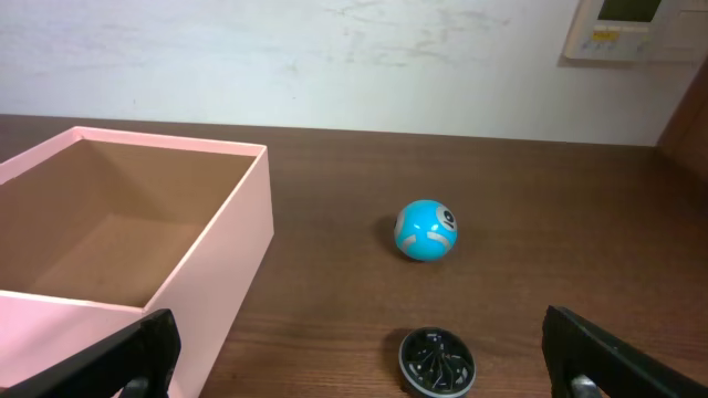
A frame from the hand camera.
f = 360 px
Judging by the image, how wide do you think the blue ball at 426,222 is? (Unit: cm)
roughly 5.7 centimeters

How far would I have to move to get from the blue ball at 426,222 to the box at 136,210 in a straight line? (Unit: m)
0.306 meters or so.

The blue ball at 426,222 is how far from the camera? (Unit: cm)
32.7 centimeters or so.

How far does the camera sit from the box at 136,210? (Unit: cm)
It's about 38.5 centimeters away.

